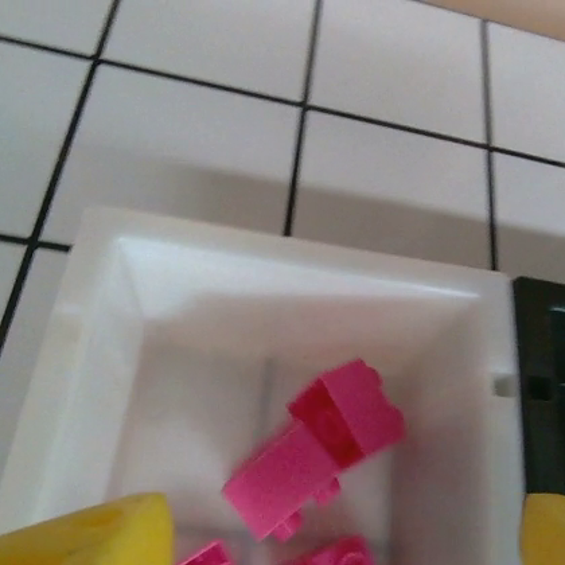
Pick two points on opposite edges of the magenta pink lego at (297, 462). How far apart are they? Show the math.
True size: about 6.1 cm
Opposite edges: (240, 513), (379, 390)
Size in the image = sqrt((379 - 240)^2 + (513 - 390)^2) = 186 px
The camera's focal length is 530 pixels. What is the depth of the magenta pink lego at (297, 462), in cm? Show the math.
Depth = focal length * true size / size in the image = 530 * 6.1 / 186 = 17.4 cm
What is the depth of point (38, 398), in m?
0.119
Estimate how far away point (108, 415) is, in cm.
15.6
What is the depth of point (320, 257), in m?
0.148
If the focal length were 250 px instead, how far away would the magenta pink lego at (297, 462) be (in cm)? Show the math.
Depth = focal length * true size / size in the image = 250 * 6.1 / 186 = 8.2 cm
